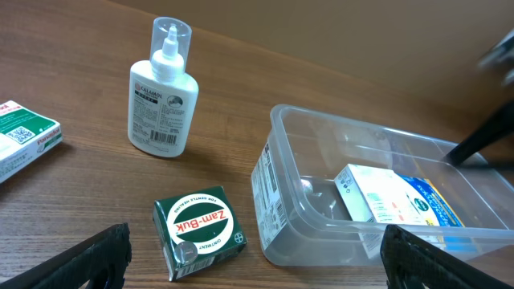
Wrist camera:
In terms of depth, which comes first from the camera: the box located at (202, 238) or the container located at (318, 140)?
box
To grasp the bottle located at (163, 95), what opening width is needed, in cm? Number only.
6.1
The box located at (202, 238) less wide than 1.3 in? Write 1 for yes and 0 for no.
0
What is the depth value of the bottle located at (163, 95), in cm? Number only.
22.9
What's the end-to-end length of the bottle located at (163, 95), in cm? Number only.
13.5
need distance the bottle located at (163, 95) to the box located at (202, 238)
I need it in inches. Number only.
5.0
